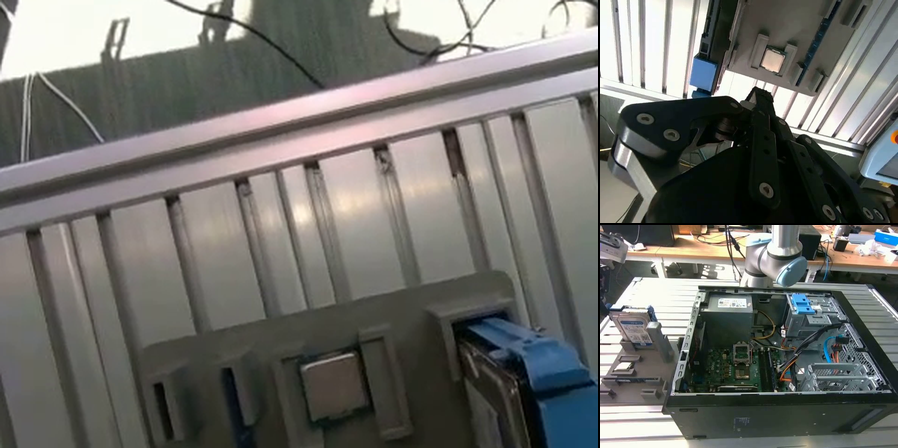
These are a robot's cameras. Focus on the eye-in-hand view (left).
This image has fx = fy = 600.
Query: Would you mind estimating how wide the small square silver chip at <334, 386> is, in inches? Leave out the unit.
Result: 1.2
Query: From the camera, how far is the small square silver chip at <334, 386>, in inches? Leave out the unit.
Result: 12.5
